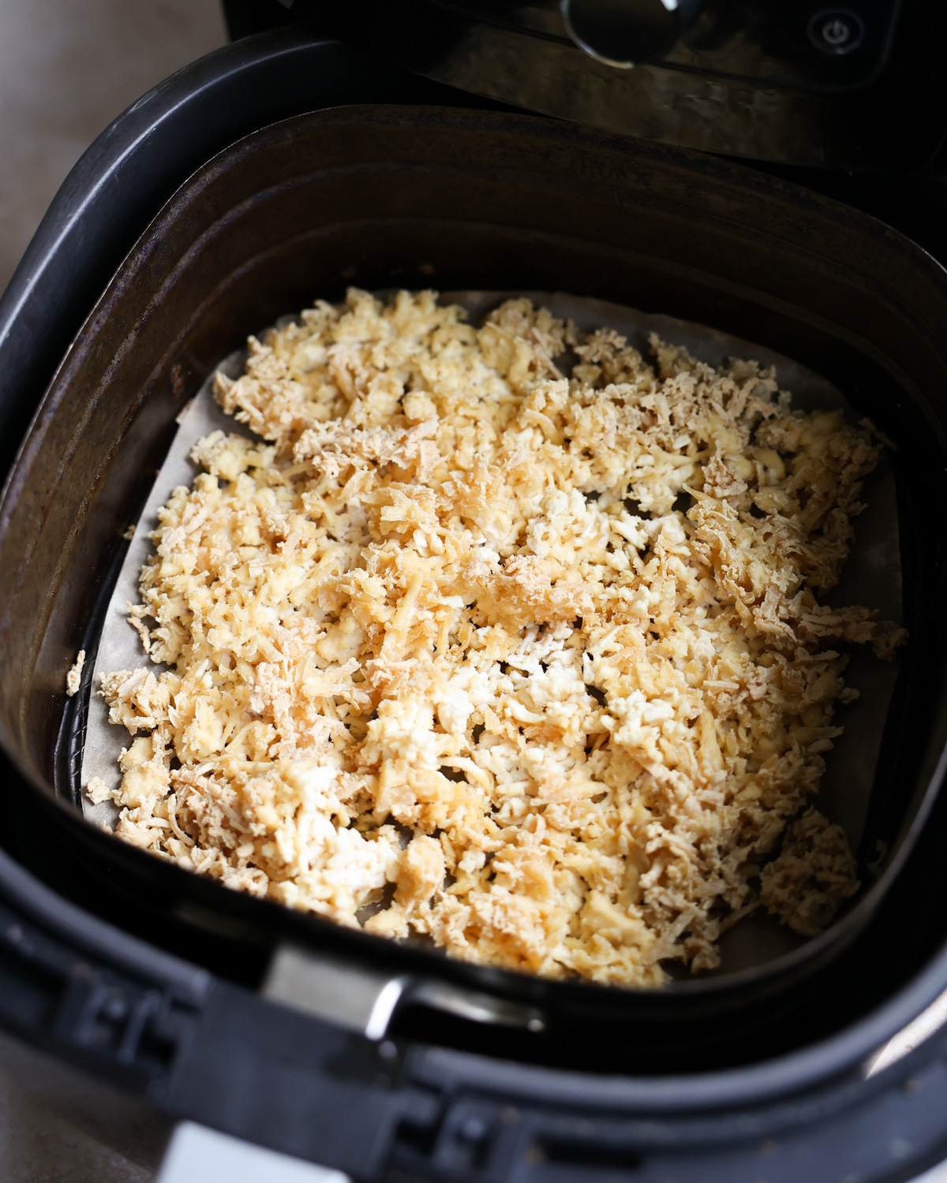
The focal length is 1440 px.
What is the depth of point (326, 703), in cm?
33.4
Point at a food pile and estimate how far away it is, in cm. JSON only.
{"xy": [501, 639], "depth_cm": 33.9}
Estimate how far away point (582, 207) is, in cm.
36.3
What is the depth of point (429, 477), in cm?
35.5
